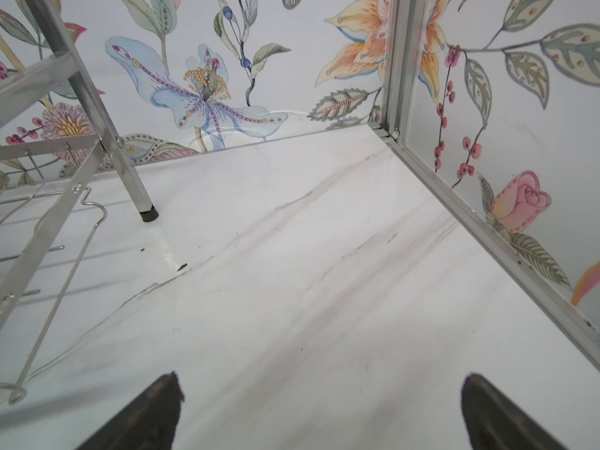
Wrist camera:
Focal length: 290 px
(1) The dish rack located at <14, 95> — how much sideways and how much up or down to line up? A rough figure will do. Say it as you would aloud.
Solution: left sixteen centimetres, up eight centimetres
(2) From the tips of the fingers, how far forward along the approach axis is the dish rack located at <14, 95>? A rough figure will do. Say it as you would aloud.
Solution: eleven centimetres
